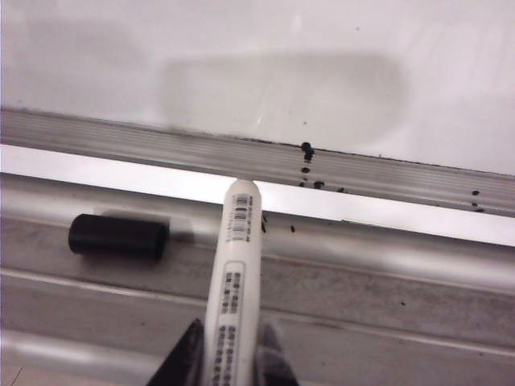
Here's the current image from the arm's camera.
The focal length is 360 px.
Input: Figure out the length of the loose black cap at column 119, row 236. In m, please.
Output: 0.035 m.
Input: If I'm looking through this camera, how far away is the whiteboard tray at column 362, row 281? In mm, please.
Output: 139 mm.
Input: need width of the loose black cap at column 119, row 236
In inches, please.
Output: 0.6 in.
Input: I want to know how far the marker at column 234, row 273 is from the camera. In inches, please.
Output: 4.2 in.
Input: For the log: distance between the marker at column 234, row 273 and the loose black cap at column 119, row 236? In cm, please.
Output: 5.3 cm.
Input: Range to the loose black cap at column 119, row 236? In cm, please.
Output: 13.5 cm.
